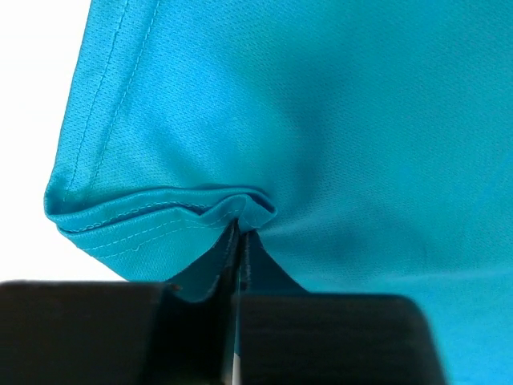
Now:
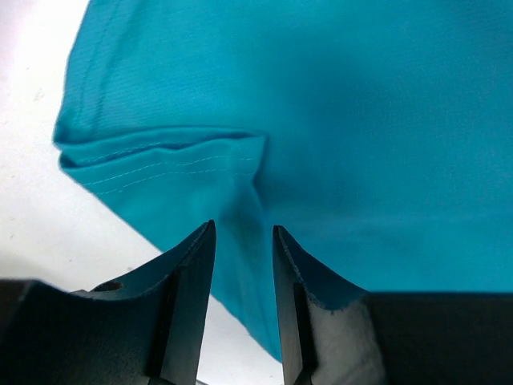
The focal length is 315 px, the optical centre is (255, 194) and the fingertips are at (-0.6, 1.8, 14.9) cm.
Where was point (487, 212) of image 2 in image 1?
[490, 266]
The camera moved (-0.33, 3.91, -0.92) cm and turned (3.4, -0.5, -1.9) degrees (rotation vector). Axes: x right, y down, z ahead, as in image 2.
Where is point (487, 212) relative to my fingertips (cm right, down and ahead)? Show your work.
In image 1: (490, 266)
Lens distortion: small
Without the rotation = (490, 266) rotated by (-3.4, 0.5, 1.9) degrees = (495, 295)
Shift in y = 295 - 212 = 83 px
Pixels from centre = 295 - 194 = 101 px
Depth = (focal length * move down - pixels from centre * move ahead) / shift = (315 * 3.91 - 101 * (-0.92)) / 83 = (1231.65 - (-92.92)) / 83 = 1324.57 / 83 = 16.0 cm
Right of the camera ≈ 12.0 cm
Down from the camera ≈ 0.9 cm
From the fingertips = (right, down, depth) - fingertips = (12.0, 0.9, 16.0) - (-0.6, 1.8, 14.9) = (12.6, -0.9, 1.1) cm
Would closing now pinch that exact spot? no
